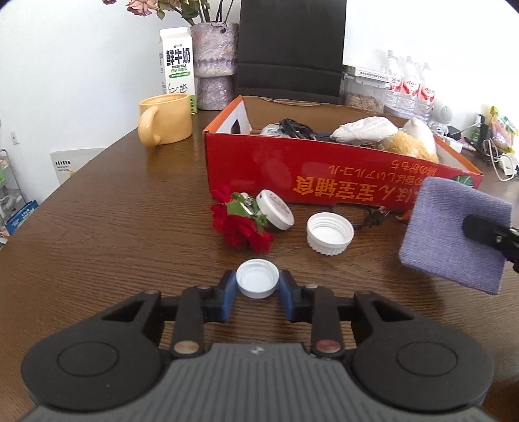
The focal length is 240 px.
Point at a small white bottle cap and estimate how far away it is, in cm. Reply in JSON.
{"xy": [257, 278], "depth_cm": 16.1}
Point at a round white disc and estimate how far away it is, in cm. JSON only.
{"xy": [275, 210], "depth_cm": 19.7}
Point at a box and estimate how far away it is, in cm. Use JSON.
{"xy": [324, 175], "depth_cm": 22.3}
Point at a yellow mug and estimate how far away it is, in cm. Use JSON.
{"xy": [165, 118], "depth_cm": 36.1}
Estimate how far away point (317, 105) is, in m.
0.384
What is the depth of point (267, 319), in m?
0.151
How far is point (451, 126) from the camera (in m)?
0.576
